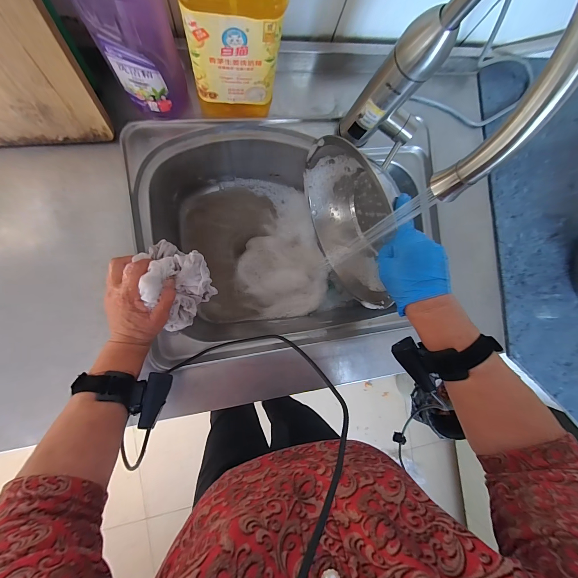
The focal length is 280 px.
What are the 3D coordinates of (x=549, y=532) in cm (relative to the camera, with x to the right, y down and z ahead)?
(20.2, 18.8, 21.5)

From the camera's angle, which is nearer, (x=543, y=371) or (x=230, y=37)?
(x=230, y=37)

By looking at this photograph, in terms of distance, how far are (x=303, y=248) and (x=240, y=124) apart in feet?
0.92

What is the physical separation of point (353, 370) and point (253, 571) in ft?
1.15

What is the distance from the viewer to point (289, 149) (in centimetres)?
52.6

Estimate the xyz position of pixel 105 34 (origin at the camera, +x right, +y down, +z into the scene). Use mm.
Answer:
(-201, -279, 305)

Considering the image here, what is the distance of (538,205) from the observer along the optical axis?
1.888ft

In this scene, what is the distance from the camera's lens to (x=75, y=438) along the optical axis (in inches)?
11.15

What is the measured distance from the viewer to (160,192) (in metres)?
0.49

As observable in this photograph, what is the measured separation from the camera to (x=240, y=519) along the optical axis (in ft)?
0.65

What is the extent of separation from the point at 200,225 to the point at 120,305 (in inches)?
12.25

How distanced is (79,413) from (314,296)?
1.548 feet

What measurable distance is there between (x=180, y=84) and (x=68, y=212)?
0.840ft

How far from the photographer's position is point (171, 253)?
0.42 meters

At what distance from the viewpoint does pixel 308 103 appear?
48.7 centimetres

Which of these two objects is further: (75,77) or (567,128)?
(567,128)

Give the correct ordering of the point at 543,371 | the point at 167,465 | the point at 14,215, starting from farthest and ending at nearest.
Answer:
the point at 167,465 > the point at 543,371 > the point at 14,215

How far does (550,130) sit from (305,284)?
0.60 m

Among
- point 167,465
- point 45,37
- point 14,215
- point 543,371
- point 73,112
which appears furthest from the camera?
point 167,465

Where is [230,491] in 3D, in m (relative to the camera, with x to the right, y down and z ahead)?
(-0.056, 0.194, 0.266)

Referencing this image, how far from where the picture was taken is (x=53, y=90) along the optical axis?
0.34 m

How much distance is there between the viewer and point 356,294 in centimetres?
57.7
